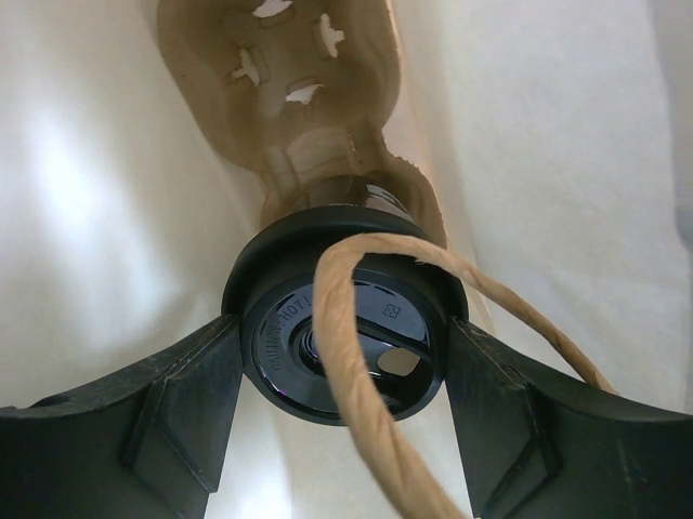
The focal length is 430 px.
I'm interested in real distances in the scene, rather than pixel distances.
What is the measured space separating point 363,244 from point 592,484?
7.7cm

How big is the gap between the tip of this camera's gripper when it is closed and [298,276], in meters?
0.031

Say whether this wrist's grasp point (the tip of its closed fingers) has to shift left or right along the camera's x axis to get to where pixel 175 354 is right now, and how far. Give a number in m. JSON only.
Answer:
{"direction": "left", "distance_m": 0.039}

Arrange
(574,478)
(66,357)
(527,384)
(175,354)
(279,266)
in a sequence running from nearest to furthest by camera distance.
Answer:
1. (574,478)
2. (527,384)
3. (175,354)
4. (279,266)
5. (66,357)

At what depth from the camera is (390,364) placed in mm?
139

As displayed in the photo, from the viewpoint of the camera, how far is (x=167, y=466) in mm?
89

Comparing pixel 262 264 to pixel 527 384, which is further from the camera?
pixel 262 264

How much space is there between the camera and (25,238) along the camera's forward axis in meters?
0.207

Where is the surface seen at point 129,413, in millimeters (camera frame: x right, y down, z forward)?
(-38, 27, 74)

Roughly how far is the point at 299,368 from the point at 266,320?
0.022 metres

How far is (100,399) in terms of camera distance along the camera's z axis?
77 millimetres

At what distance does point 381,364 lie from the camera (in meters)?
0.140

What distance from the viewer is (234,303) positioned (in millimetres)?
139

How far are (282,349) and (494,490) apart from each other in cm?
7.1

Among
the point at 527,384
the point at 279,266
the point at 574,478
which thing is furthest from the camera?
the point at 279,266

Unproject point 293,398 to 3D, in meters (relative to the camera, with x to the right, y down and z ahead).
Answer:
(-0.017, 0.048, 0.145)

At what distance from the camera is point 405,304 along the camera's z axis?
0.125 metres

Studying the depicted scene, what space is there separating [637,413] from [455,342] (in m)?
0.069

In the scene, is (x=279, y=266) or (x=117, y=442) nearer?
(x=117, y=442)

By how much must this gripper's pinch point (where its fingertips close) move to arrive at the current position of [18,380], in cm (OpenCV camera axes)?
(-16.7, 4.5, 7.1)

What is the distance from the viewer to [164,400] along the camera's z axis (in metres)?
0.087

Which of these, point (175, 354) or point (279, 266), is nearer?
point (175, 354)

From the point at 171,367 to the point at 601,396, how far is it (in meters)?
0.090

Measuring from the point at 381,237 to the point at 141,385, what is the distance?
0.072 metres

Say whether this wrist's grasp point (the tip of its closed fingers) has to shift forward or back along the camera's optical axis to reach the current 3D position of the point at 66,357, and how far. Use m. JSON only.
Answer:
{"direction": "forward", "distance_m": 0.078}

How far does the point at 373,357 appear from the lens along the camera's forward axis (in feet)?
0.451

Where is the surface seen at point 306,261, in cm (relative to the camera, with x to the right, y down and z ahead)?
(-1.1, 0.1, 12.7)
